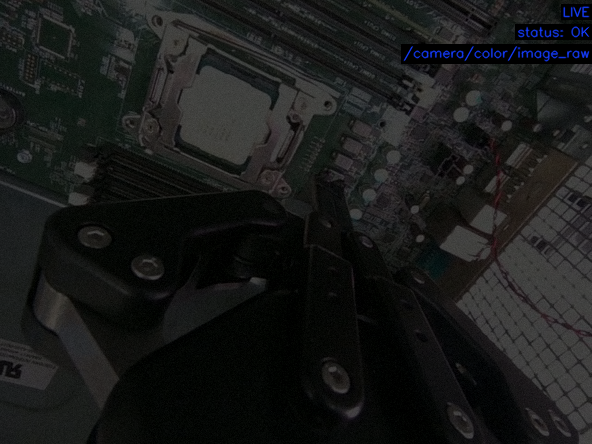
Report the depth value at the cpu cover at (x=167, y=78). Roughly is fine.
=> 19 cm
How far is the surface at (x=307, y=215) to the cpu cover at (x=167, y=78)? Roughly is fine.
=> 12 cm
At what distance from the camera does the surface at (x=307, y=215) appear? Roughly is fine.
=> 12 cm
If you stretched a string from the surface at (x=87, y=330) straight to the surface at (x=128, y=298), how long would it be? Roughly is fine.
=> 1 cm
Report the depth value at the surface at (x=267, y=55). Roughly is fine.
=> 18 cm
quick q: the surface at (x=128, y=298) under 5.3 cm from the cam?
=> no
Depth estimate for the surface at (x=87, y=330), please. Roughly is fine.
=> 7 cm
